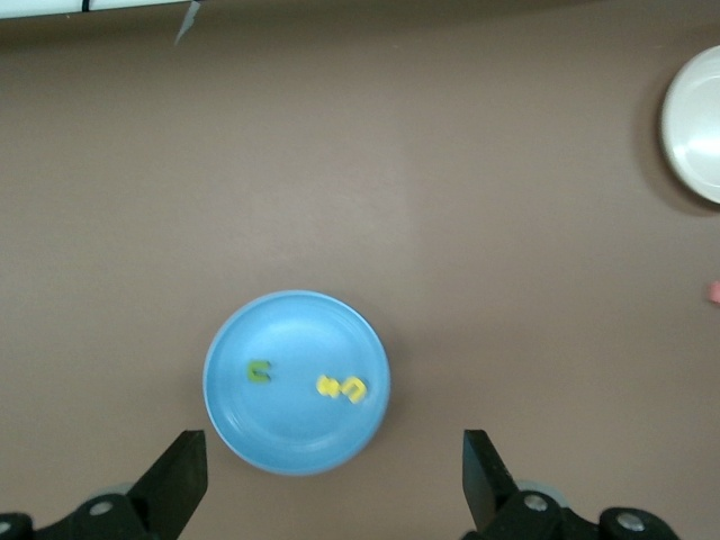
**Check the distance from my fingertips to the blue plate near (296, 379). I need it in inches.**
~13.1 inches

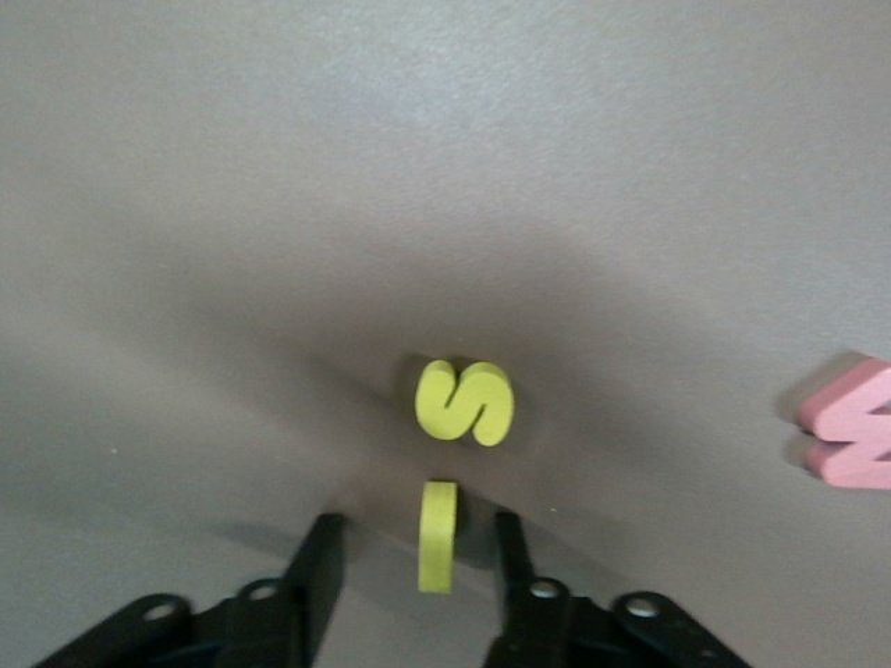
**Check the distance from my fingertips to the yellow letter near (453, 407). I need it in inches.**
~2.1 inches

